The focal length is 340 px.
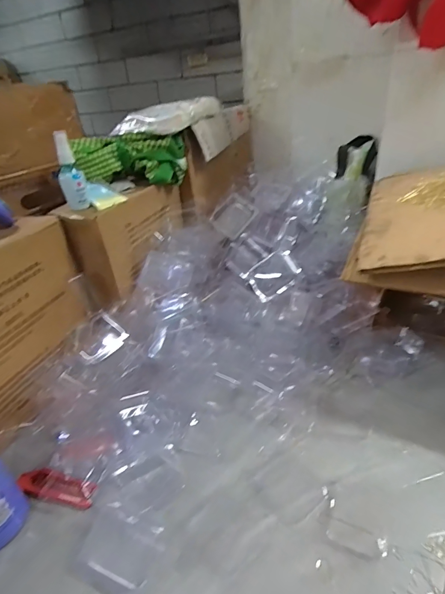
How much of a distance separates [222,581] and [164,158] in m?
0.69

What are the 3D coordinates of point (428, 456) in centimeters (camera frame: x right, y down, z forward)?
(27.2, 21.0, 45.2)

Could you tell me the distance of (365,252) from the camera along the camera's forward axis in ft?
1.64

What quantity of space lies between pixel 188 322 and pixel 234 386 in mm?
128

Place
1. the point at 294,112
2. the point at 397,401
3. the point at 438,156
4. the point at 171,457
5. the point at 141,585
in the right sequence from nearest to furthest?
the point at 141,585 < the point at 171,457 < the point at 397,401 < the point at 438,156 < the point at 294,112

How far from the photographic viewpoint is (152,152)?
2.254ft

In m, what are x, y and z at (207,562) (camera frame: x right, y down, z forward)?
(-0.016, 0.289, 0.375)

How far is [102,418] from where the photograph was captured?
1.604 ft

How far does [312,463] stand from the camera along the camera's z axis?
0.45 meters

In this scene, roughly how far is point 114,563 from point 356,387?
16.03 inches

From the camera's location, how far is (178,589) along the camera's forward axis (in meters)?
0.36

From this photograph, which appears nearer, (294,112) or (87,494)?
(87,494)

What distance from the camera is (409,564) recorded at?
0.35m

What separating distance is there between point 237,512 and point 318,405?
187 mm

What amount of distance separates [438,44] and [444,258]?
40.1 cm

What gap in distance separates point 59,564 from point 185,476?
0.16 meters

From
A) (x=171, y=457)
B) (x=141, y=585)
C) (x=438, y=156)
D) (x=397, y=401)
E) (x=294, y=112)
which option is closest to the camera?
(x=141, y=585)

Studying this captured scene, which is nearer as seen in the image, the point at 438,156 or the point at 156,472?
the point at 156,472

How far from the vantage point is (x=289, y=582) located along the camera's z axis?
0.35 metres

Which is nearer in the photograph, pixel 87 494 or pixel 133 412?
pixel 87 494

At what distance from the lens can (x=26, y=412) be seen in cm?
54.6

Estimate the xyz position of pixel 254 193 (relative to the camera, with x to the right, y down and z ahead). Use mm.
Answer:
(70, -226, 746)

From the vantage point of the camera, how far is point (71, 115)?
77.1 centimetres
